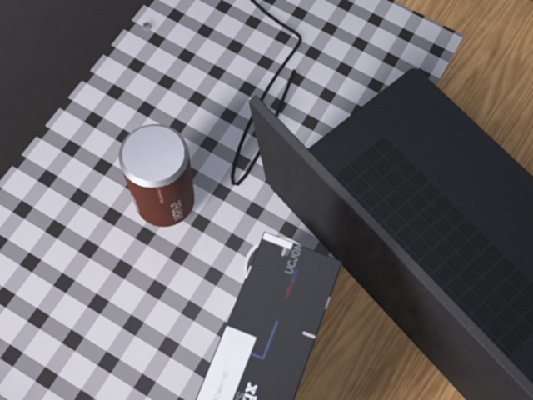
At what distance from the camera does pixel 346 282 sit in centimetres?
69.8

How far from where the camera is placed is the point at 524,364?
2.177ft

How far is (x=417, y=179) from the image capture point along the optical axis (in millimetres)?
733

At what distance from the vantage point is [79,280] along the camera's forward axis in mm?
682

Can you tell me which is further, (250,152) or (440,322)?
(250,152)

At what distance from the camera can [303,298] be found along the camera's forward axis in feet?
1.307

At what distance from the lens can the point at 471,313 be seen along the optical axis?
680mm

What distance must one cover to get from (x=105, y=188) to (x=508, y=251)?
452 millimetres

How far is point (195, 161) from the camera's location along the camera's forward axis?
0.740 metres

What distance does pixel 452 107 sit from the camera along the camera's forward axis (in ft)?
2.530

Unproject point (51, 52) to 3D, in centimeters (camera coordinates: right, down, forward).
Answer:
(-38.7, -26.4, 116.0)

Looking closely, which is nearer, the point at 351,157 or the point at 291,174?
the point at 291,174

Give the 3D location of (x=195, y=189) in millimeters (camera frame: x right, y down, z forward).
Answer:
(-80, -12, 728)

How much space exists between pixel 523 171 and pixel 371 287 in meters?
0.246

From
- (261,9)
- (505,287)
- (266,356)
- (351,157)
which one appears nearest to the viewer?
(266,356)

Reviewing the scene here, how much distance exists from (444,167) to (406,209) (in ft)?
0.237

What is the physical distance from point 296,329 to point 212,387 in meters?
0.060
